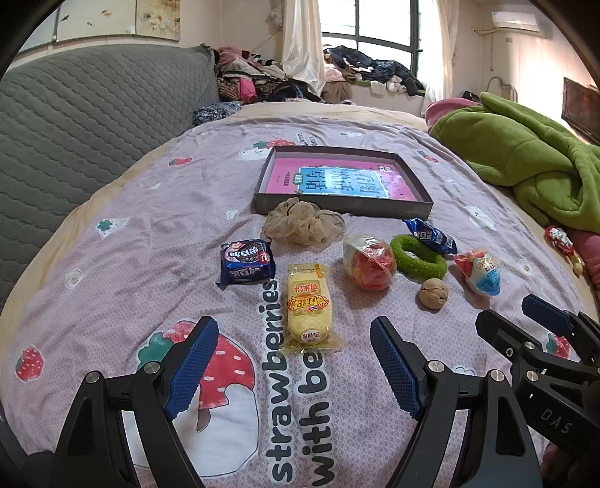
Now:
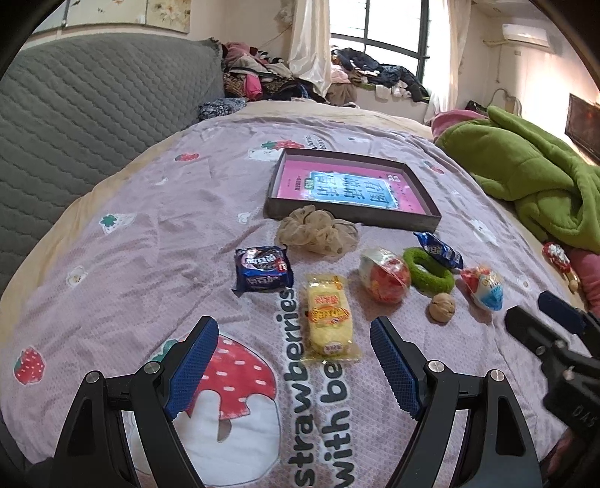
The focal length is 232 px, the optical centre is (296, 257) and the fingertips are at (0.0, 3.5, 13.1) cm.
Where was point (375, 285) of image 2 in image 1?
[357, 271]
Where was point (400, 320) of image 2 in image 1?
[387, 308]
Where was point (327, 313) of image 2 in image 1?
[306, 301]
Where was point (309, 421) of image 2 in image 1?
[288, 413]
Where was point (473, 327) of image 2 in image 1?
[469, 314]
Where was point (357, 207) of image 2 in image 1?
[346, 198]
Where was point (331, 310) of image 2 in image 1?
[310, 298]
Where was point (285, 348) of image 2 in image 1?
[264, 338]
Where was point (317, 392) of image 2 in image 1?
[296, 382]
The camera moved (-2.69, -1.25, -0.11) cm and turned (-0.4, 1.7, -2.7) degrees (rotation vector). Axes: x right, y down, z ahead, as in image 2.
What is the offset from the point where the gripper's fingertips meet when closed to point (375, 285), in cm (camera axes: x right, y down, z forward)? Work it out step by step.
In image 1: (357, 271)
Lens distortion: too large to triangulate
Depth by eye ≈ 22.0 cm
Right of the camera ≈ 7.9 cm
Down from the camera ≈ 2.7 cm
From the fingertips = (right, down, depth) - fingertips = (7.9, 2.7, 22.0) - (0.0, 3.5, 13.1) = (7.9, -0.8, 8.9) cm
Between the fingers? no
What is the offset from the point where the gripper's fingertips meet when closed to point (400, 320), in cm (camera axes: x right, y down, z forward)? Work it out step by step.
In image 1: (387, 308)
Lens distortion: too large to triangulate
Depth by eye ≈ 21.8 cm
Right of the camera ≈ 10.8 cm
Down from the camera ≈ 6.5 cm
From the fingertips = (right, down, depth) - fingertips = (10.8, 6.5, 21.8) - (0.0, 3.5, 13.1) = (10.8, 3.0, 8.7) cm
Between the fingers? no
